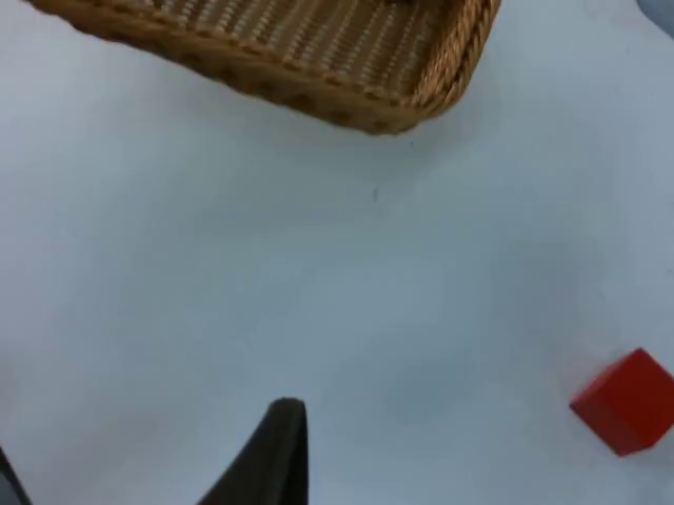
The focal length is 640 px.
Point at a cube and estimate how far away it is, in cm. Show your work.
Pixel: (630, 401)
Opposite edges: (598, 437), (666, 369)
Apparent span = sqrt((666 - 598)**2 + (437 - 369)**2) = 96 px
Actual span ~ 6.6 cm
Distance = focal length * actual span / apparent span = 640 * 6.6 / 96 = 44.0 cm
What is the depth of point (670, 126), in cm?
58.0
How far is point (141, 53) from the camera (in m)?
0.58
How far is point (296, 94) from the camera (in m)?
0.41
